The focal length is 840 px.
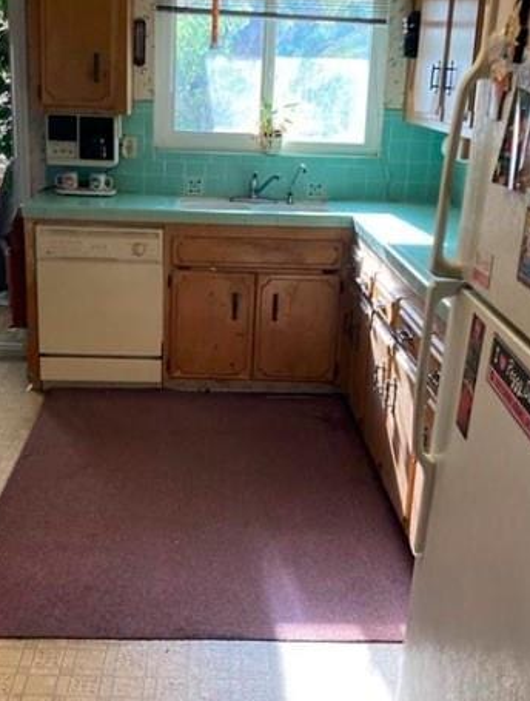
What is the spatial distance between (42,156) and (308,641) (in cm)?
296

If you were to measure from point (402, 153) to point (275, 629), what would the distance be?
9.34 feet

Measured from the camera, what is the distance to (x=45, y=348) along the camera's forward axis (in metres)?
4.12

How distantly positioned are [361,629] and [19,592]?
104cm

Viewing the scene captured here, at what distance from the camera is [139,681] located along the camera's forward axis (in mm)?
2262

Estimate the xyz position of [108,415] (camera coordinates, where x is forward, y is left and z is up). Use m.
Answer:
(3.94, 0.74, -0.30)

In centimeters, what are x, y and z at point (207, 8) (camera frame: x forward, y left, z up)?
(429, 30, 177)

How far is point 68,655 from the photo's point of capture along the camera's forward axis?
2.33 m

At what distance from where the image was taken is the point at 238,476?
341cm

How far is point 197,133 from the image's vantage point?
450 centimetres

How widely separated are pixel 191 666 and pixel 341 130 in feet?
10.1

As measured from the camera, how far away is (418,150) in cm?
450

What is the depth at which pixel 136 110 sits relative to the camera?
439 cm

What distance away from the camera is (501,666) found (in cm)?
120

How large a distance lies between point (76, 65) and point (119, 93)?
0.79ft

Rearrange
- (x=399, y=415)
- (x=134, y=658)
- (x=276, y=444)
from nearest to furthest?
(x=134, y=658), (x=399, y=415), (x=276, y=444)

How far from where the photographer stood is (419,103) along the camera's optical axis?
4039mm

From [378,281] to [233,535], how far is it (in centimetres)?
118

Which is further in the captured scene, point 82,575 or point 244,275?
point 244,275

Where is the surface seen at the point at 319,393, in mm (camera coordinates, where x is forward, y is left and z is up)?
(4305, -277, -218)

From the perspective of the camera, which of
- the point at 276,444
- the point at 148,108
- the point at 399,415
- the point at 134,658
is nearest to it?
the point at 134,658

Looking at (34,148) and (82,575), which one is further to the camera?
(34,148)

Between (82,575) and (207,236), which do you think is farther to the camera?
(207,236)
